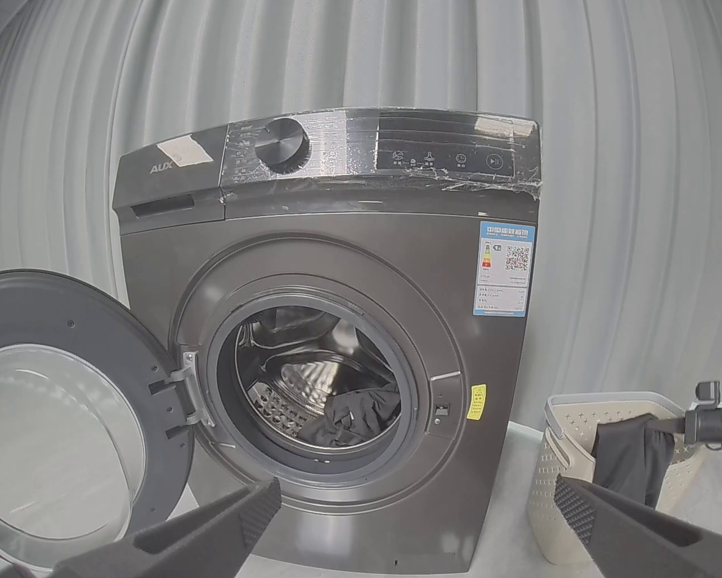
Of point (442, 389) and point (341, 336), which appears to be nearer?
point (442, 389)

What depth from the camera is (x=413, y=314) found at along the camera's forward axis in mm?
349

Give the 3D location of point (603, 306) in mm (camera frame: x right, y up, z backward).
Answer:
(834, -33, -797)

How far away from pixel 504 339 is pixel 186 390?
48.5 centimetres

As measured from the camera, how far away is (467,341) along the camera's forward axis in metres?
0.337

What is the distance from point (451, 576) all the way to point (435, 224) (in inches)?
28.59

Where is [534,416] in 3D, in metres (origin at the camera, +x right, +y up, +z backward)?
(0.663, -0.485, -0.924)

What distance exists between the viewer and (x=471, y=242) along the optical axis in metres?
0.315

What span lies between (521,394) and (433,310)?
2.828 feet

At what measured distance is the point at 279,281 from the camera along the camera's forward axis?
1.234 feet

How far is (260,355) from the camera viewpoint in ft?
2.460

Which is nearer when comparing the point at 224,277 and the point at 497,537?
the point at 224,277

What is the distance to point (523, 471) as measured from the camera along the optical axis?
28.45 inches

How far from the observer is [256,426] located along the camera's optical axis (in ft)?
1.608

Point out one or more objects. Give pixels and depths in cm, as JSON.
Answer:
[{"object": "drum", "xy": [287, 355], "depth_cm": 74.7}]

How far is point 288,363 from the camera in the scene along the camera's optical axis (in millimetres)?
739

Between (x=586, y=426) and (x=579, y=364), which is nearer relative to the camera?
(x=586, y=426)

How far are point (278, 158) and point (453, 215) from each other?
0.666 ft
